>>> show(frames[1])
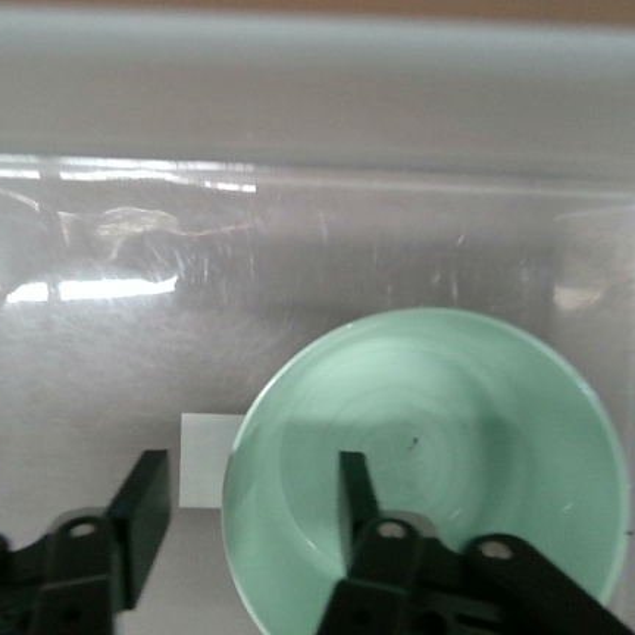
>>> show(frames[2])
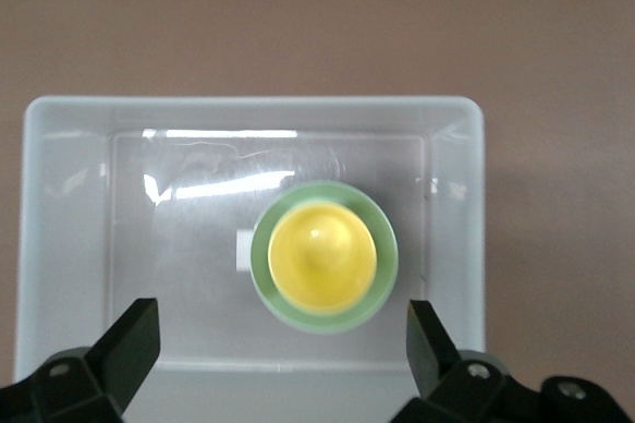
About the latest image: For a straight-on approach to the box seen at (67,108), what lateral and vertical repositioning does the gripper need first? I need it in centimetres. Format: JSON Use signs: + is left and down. {"left_cm": 16.8, "down_cm": -9.2}
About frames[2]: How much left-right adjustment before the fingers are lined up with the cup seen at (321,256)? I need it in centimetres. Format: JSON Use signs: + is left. {"left_cm": -1.9}
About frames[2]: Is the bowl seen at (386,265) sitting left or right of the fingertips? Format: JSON {"estimate": "right"}
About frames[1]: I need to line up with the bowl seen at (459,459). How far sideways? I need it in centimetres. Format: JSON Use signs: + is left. {"left_cm": -7.4}
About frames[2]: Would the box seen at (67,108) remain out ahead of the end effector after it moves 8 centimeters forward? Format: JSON {"estimate": true}
